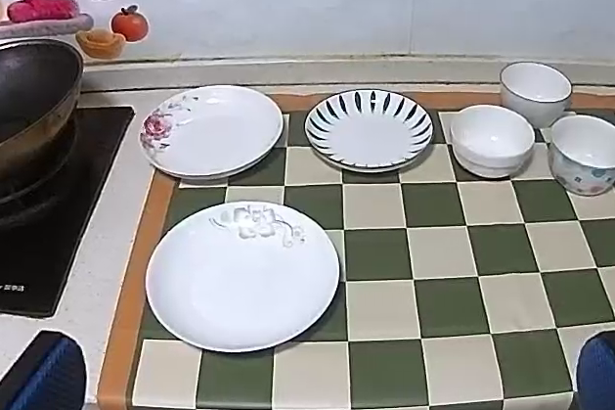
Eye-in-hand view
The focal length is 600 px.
**Is the plain white bowl at pixel (539, 92) less or more of a hazard to an arm working on the left side of the view than to one on the right?**
less

**Swinging the camera right or left would put the plain white bowl at pixel (539, 92) farther from the centre of view. Which is it?**
left

